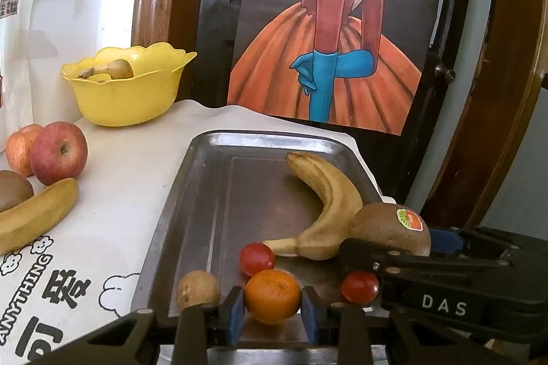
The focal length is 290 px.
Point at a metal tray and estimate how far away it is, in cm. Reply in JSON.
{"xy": [208, 203], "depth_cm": 26.7}
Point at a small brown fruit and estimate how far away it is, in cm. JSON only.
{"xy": [198, 289], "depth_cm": 16.2}
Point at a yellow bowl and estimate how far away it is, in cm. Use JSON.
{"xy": [128, 89], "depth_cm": 31.8}
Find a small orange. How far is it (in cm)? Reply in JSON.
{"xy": [273, 295], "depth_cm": 13.9}
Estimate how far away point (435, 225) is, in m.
0.897
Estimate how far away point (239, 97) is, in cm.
74.7
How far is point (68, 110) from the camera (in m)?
0.375
